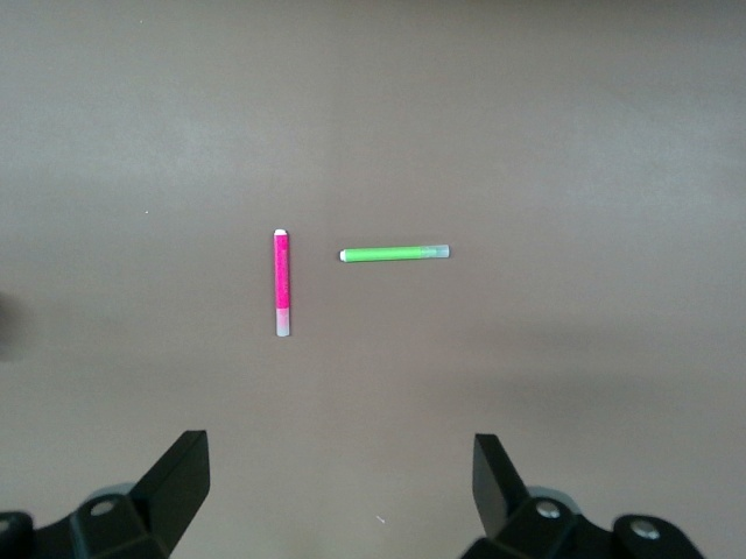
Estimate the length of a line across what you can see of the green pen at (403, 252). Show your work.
Actual span: about 13.5 cm
Opposite edges: (339, 255), (449, 251)
Span in the image = sqrt((449 - 339)^2 + (255 - 251)^2) = 110 px
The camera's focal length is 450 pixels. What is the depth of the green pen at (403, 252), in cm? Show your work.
Distance = focal length * actual span / span in the image = 450 * 13.5 / 110 = 55.2 cm
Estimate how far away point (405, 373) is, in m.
0.582
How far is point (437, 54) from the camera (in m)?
0.526
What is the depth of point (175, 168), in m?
0.546
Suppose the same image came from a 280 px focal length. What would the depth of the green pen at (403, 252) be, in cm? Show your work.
Distance = focal length * actual span / span in the image = 280 * 13.5 / 110 = 34.4 cm
